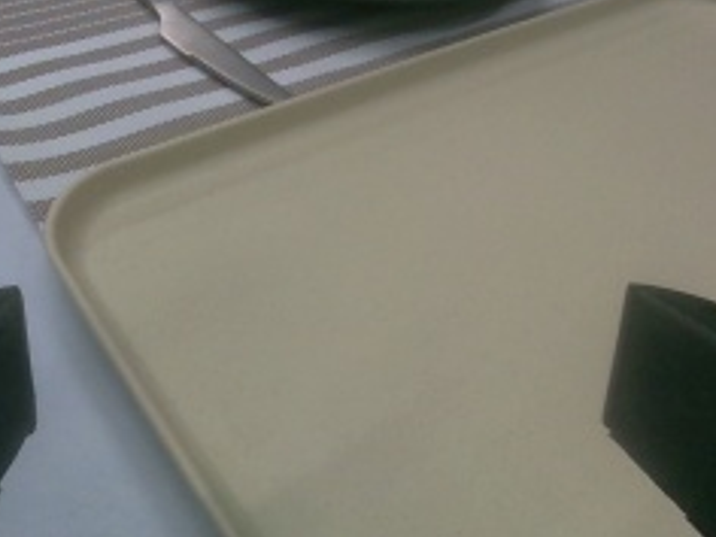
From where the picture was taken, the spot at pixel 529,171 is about 26 centimeters away.
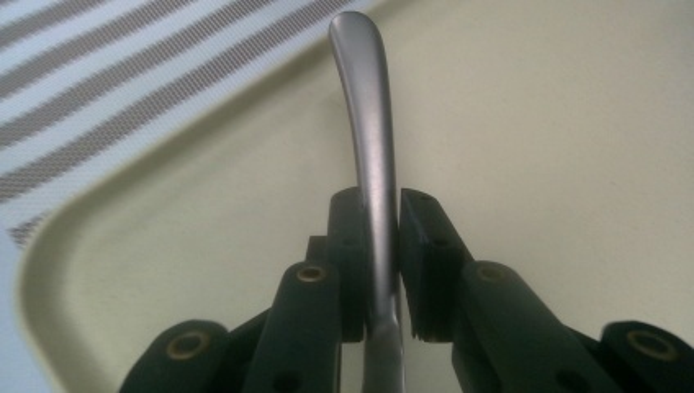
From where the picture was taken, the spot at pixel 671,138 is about 17 centimeters away.
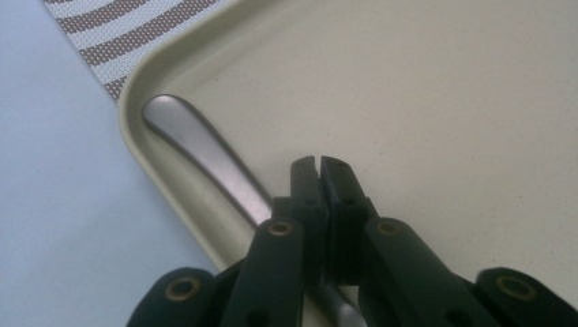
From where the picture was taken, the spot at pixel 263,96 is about 13 centimeters away.
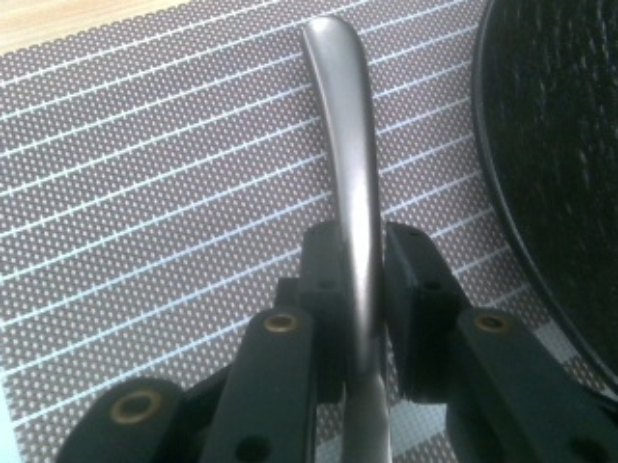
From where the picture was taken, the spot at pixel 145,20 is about 14 centimeters away.
